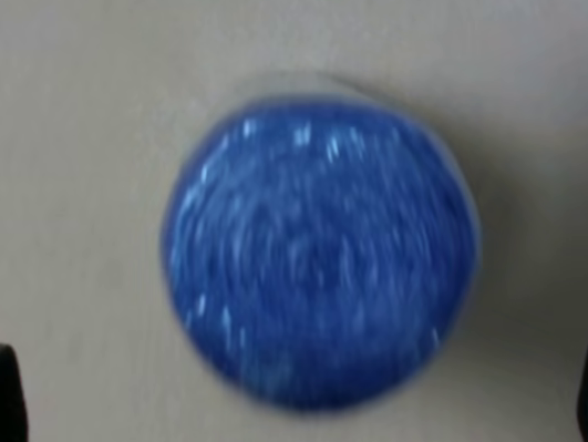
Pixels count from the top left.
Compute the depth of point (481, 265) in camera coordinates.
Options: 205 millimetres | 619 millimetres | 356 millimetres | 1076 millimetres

205 millimetres

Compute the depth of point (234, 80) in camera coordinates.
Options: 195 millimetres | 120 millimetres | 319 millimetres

195 millimetres

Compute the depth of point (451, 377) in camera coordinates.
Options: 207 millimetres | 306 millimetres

207 millimetres

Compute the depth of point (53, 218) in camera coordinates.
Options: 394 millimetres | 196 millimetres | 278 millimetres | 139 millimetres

196 millimetres

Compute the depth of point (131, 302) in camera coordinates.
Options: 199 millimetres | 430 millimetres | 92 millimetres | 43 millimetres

199 millimetres

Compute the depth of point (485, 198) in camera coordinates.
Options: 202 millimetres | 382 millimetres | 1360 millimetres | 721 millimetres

202 millimetres

